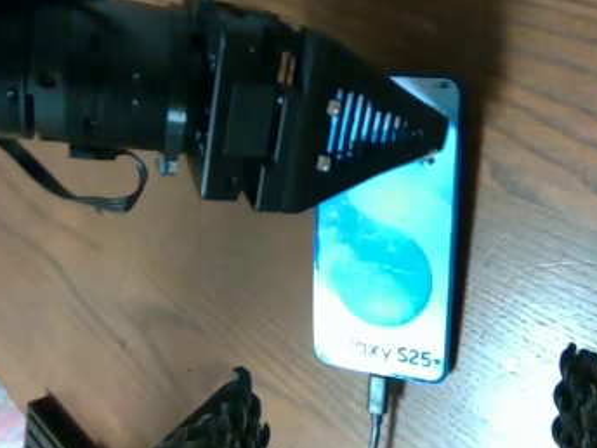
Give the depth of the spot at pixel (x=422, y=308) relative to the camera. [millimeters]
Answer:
284 millimeters
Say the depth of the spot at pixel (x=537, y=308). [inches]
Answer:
9.9 inches
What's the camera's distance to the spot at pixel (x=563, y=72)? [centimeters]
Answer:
23.0 centimeters
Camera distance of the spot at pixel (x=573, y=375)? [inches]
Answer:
3.4 inches
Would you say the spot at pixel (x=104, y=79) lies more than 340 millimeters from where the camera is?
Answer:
no
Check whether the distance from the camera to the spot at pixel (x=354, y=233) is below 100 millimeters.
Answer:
no
